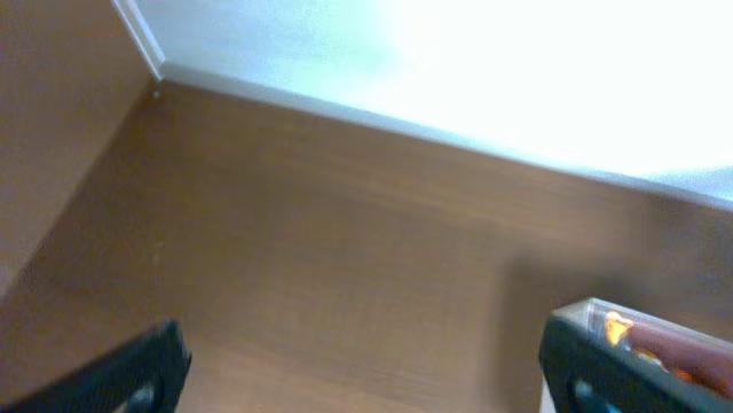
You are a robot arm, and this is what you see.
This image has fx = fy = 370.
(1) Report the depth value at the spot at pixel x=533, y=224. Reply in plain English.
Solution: Seen from the camera, the spot at pixel x=533, y=224 lies at a depth of 58.9 cm.
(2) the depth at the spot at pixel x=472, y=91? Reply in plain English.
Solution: The distance between the lens and the spot at pixel x=472, y=91 is 54.7 cm.
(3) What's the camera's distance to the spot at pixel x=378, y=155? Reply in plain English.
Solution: The depth of the spot at pixel x=378, y=155 is 63.7 cm.
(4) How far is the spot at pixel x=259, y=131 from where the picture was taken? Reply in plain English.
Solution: The spot at pixel x=259, y=131 is at a depth of 65.1 cm.
